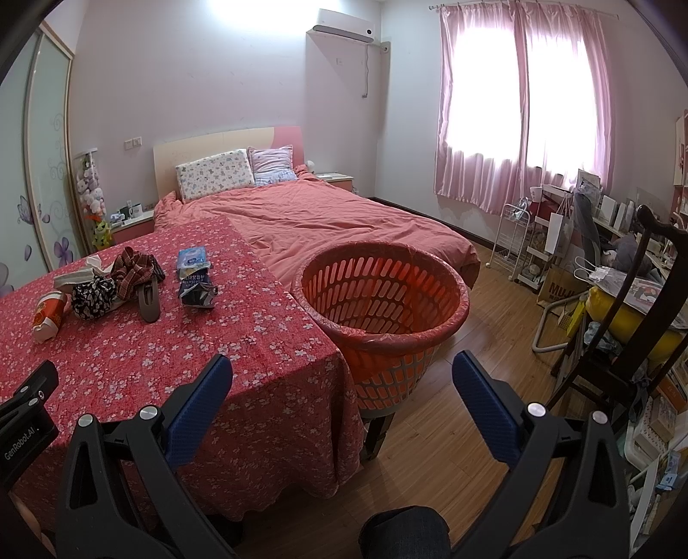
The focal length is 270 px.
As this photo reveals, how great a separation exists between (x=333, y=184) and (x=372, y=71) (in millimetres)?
1698

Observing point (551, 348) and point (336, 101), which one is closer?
point (551, 348)

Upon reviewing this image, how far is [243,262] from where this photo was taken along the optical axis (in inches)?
16.57

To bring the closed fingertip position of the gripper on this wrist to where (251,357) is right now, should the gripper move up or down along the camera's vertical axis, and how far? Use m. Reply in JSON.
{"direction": "down", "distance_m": 0.042}

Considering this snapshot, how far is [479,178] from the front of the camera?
7.005 ft

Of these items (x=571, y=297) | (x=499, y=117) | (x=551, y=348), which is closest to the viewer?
(x=551, y=348)

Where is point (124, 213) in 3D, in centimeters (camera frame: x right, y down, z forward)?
(-188.3, -57.1, 164.1)

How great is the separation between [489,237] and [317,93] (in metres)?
2.354

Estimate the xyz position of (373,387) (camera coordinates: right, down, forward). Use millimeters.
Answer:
(44, 159, 370)

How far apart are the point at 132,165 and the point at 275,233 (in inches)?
69.81

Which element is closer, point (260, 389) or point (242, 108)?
point (260, 389)

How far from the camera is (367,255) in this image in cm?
52.2

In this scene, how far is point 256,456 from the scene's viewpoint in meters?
0.265

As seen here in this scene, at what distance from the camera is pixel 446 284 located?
1.425 ft

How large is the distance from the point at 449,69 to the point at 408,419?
116.86 inches

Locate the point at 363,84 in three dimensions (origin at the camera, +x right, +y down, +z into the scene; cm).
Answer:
(23.8, -237.9, 258.5)

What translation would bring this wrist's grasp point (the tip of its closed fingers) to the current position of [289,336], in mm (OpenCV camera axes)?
(-60, 24, 148)

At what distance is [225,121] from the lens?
6.483ft

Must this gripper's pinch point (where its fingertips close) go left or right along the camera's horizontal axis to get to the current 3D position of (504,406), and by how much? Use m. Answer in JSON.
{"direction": "right", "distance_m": 0.050}

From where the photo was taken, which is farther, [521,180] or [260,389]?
[521,180]

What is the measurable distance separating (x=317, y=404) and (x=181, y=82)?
2.691 m

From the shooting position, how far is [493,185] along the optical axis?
6.554ft

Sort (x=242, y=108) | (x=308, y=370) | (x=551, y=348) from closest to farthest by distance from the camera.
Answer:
(x=308, y=370)
(x=551, y=348)
(x=242, y=108)

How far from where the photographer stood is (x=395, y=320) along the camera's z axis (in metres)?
0.572

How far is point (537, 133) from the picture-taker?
1499 millimetres

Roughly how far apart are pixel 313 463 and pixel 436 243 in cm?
105.8

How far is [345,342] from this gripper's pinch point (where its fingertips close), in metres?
0.172
